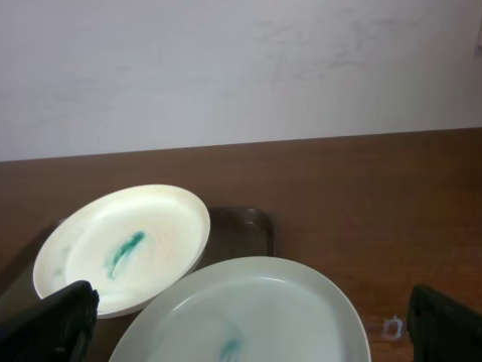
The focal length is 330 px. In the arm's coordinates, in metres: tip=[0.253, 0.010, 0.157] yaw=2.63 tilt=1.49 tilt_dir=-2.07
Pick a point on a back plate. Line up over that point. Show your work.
Back plate: pixel (123, 249)
Spot straight below the gripper: below the picture
Error right in the picture ≈ -0.163 m
Error up in the picture ≈ 0.216 m
Picture right, in the arm's axes = (cos(yaw), sin(yaw)) = (cos(2.63), sin(2.63)) = (-0.872, 0.490)
Picture up, in the arm's axes = (-sin(yaw), cos(yaw)) = (-0.490, -0.872)
Move = error right · picture right + error up · picture up = -0.163 · (-0.872, 0.490) + 0.216 · (-0.490, -0.872) = (0.036, -0.268) m
Goal = tip + move = (0.253, 0.010) + (0.036, -0.268) = (0.289, -0.258) m
Length of the move = √(0.036² + (-0.268)²) = 0.270 m
Lined up to begin with (within 0.02 m)? 0.270 ≥ 0.02, so no
